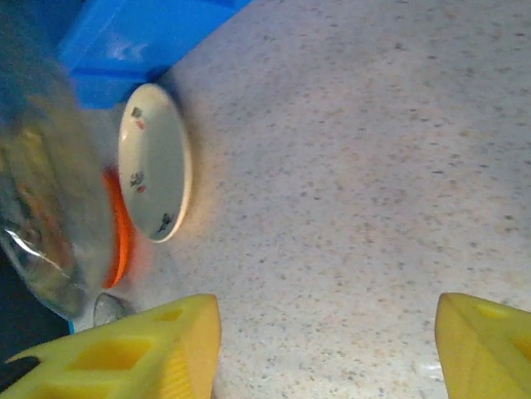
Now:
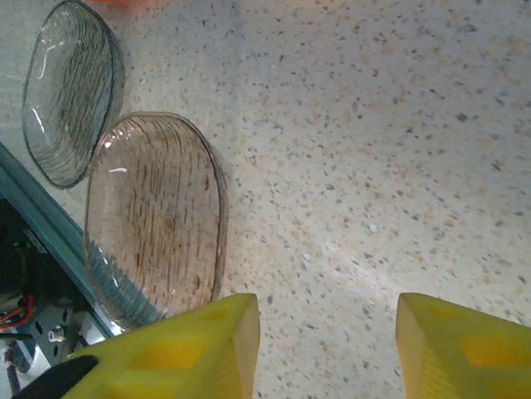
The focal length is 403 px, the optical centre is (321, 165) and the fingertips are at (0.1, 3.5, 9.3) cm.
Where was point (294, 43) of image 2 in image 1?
[196, 260]
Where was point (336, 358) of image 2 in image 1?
out of view
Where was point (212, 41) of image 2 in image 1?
[168, 279]
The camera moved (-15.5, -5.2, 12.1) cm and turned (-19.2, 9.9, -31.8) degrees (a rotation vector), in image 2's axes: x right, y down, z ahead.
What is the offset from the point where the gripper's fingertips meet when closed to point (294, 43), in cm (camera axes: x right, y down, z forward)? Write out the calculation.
Same point in image 1: (196, 260)
Lens distortion: small
With the camera's turn undone = (196, 260) rotated by (19.2, -9.9, 31.8) degrees = (120, 24)
Disparity in x = 120 - 294 = -174 px
Pixels from centre = 120 - 321 = -201 px
Depth = (focal length × move right - pixels from centre × move ahead) / disparity = (403 × (-15.5) - (-201) × 12.1) / (-174) = (-6246.5 - (-2432.1)) / (-174) = -3814.4 / (-174) = 21.9 cm
Right of the camera = (x - centre x) × depth / focal length = (294 - 321) × 21.9 / 403 = -1.5 cm
Down from the camera = (y - centre y) × depth / focal length = (43 - 165) × 21.9 / 403 = -6.6 cm
Offset = (right, down, depth) - fingertips = (-1.5, -6.6, 21.9) - (0.1, 3.5, 9.3) = (-1.6, -10.1, 12.6) cm
Would the fingertips close on that exact spot? no
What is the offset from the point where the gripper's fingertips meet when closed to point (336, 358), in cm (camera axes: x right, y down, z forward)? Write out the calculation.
Same point in image 1: out of view, so can't triangulate
Estimated depth ≈ 19.3 cm
Right of the camera = (x - centre x) × depth / focal length = (336 - 321) × 19.3 / 403 = 0.7 cm
Down from the camera = (y - centre y) × depth / focal length = (358 - 165) × 19.3 / 403 = 9.2 cm
Offset = (right, down, depth) - fingertips = (0.7, 9.2, 19.3) - (0.1, 3.5, 9.3) = (0.6, 5.7, 10.0) cm
Would the fingertips close on that exact spot? no
